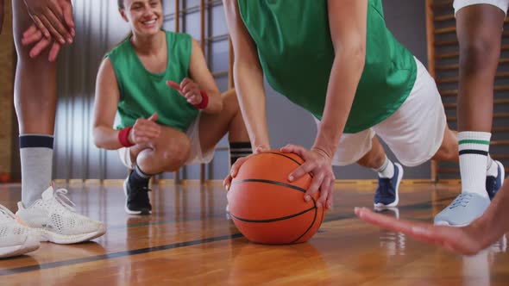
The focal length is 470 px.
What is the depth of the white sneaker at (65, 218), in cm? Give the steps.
Edge pixels: (17, 203), (105, 232)
Actual size across the view ≈ 28.3 cm
Apparent size = √((105 - 17)² + (232 - 203)²) = 93 px
Distance from the camera = focal length × actual size / apparent size = 470 × 28.3 / 93 = 143.0 cm
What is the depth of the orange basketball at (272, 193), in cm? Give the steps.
Edge pixels: (228, 208), (324, 209)
Actual size across the view ≈ 26.3 cm
Apparent size = √((324 - 228)² + (209 - 208)²) = 96 px
Distance from the camera = focal length × actual size / apparent size = 470 × 26.3 / 96 = 128.8 cm
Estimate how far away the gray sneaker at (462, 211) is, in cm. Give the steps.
Edge pixels: (434, 223), (490, 200)
Actual size across the view ≈ 19.6 cm
Apparent size = √((490 - 434)² + (223 - 200)²) = 61 px
Distance from the camera = focal length × actual size / apparent size = 470 × 19.6 / 61 = 151.0 cm
